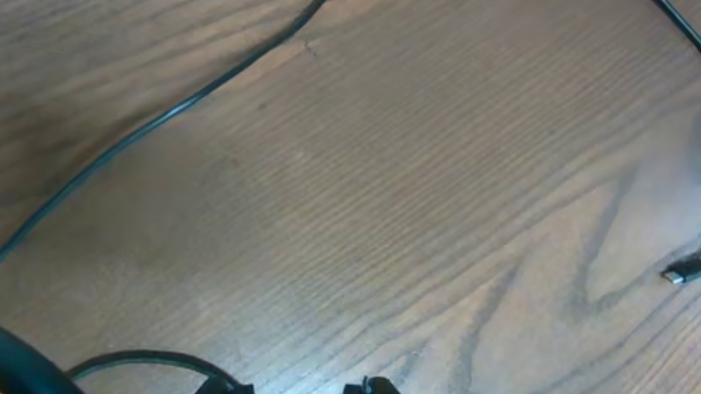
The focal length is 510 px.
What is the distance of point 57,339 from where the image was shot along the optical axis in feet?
0.773

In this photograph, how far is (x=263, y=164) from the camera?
11.36 inches

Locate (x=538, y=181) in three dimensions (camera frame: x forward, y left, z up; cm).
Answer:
(33.7, -11.7, 0.9)

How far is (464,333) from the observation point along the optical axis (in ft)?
0.975

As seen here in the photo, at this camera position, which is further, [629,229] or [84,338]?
[629,229]

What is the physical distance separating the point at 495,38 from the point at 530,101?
48 mm

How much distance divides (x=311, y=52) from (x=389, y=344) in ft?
0.586

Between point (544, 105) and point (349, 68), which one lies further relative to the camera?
point (544, 105)

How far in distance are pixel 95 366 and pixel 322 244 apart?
134 mm

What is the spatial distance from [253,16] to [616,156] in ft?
0.832

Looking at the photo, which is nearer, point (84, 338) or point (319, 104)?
point (84, 338)

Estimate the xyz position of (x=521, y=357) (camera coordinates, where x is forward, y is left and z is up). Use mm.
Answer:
(303, -98, -94)

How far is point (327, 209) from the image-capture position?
0.293 m

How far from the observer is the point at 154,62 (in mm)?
286

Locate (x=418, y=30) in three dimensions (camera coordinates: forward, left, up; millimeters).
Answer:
(340, -43, 107)

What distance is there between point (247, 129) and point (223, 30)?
0.063 m

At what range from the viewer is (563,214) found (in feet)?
1.101

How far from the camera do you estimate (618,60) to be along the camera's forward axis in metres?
0.380

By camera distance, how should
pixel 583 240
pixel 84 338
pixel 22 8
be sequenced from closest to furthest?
pixel 84 338 < pixel 22 8 < pixel 583 240

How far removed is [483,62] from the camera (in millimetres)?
348

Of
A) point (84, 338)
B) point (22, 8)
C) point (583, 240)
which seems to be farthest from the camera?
point (583, 240)

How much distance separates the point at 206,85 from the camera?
29.1 cm

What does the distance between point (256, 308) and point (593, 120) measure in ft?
0.840
